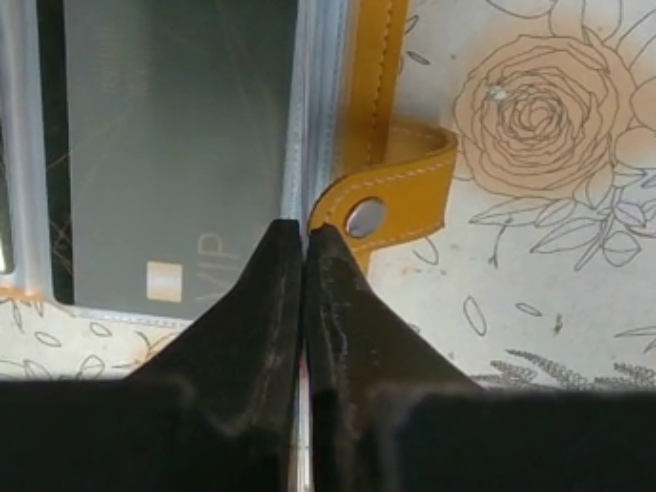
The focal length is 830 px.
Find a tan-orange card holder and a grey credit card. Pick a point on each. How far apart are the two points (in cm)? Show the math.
Tan-orange card holder: pixel (384, 199), depth ≈ 16.8 cm
Grey credit card: pixel (164, 44), depth ≈ 17.2 cm
Gap in the image plane ≈ 5.5 cm
Depth gap = 17.2 − 16.8 = 0.4 cm
Distance = √(gap in the image plane² + depth gap²) = √(5.5² + 0.4²) = 5.5 cm
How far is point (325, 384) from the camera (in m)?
0.080
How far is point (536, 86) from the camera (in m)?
0.185
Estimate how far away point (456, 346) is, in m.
0.217
